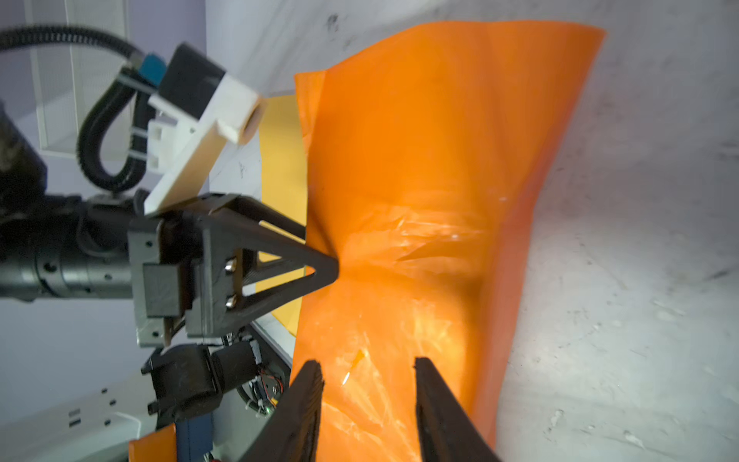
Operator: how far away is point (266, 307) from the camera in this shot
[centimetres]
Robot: around 16.0 cm
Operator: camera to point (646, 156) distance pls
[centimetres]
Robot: around 12.6 cm
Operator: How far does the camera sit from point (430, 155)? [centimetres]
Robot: around 12.2 cm
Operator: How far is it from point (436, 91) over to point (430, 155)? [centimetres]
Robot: around 2.6 cm
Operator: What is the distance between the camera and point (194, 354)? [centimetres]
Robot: around 37.4 cm
